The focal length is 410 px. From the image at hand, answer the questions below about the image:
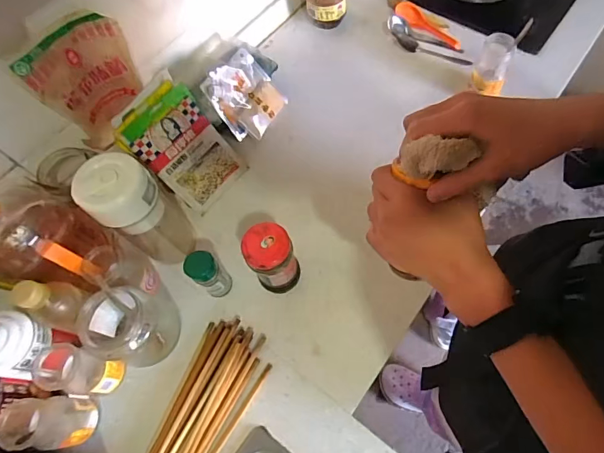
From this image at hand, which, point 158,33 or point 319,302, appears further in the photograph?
point 158,33

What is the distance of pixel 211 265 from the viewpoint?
1.906 ft

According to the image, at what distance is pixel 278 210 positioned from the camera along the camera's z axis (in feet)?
2.365

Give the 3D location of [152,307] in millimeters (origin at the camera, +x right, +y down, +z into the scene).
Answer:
(-223, 122, 641)

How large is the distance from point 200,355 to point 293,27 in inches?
28.31

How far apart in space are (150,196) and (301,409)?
0.359 metres

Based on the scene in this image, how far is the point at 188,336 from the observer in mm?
642

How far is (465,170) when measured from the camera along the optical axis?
31.5 cm

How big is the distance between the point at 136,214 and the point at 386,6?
755mm

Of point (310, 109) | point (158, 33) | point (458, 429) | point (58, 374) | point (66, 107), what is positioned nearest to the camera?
point (458, 429)

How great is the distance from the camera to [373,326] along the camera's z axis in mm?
627

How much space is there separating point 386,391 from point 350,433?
0.768 m

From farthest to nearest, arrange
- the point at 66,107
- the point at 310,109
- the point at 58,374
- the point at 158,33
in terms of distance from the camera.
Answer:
the point at 310,109 → the point at 158,33 → the point at 66,107 → the point at 58,374

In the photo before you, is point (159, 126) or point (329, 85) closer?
point (159, 126)

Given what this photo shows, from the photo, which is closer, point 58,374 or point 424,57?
point 58,374

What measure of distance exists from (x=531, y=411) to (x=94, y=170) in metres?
0.533

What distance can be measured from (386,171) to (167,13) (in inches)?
22.31

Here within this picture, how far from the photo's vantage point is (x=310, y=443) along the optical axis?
564mm

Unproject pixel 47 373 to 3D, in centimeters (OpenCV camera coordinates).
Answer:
(-32.9, 19.1, 56.8)

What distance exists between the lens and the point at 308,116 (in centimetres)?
82.8

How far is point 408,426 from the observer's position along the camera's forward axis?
1.232 m

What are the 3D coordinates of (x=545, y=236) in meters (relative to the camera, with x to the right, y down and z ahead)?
(0.300, 0.012, 0.471)

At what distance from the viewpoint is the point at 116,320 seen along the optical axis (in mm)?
635
